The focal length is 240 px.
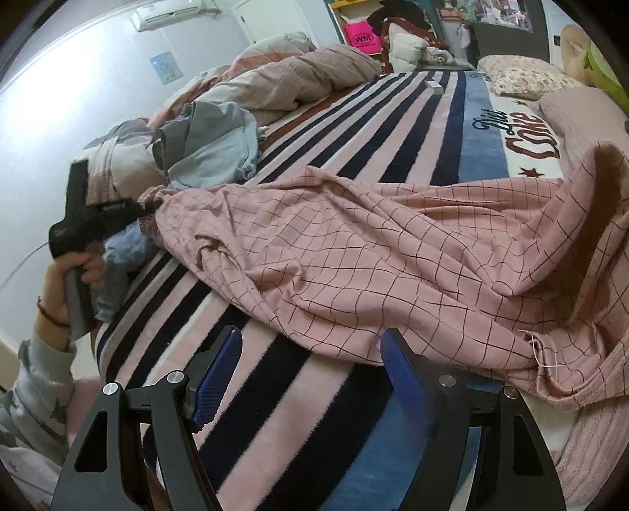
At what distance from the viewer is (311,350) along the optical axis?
6.05 inches

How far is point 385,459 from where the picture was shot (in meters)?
0.10

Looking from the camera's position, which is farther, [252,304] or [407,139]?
[407,139]

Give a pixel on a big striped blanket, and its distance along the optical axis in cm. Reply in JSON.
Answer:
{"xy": [314, 130], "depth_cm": 49.0}

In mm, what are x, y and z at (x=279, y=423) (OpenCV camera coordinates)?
(-19, 101, 133)

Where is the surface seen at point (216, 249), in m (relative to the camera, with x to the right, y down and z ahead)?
(-0.097, -0.019, 0.242)

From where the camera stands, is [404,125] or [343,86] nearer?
[404,125]

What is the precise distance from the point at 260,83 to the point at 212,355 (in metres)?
0.78

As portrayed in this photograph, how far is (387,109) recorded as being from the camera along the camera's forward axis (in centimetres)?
45.8

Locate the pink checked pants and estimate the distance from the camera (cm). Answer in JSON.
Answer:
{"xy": [354, 251], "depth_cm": 18.3}

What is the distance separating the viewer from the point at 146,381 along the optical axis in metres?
0.19

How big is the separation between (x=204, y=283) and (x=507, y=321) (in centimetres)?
27.9

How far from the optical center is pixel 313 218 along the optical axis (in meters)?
0.23

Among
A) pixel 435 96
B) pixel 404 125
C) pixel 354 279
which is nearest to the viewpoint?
pixel 354 279

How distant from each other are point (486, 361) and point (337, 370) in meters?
0.09

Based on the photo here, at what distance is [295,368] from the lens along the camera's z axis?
15.7 cm

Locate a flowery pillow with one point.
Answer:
(523, 79)

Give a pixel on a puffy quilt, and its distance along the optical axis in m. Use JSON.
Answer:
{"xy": [283, 74], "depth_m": 0.568}

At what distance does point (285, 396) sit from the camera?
14.5 cm

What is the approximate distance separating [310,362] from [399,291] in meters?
0.07

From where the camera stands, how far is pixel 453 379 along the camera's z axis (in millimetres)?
68
